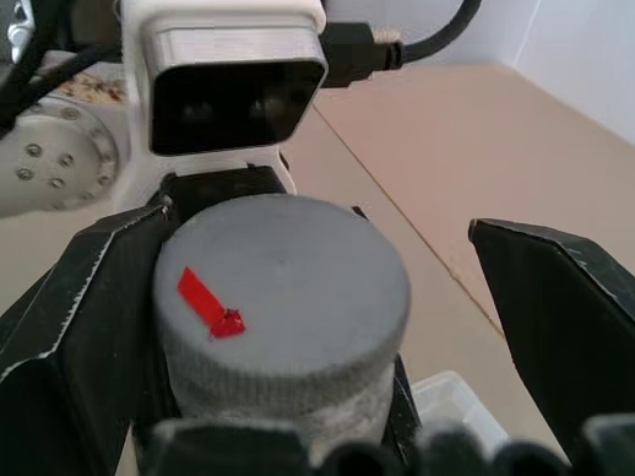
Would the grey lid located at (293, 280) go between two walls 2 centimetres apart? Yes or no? no
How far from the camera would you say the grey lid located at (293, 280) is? Close to 8.5 centimetres.
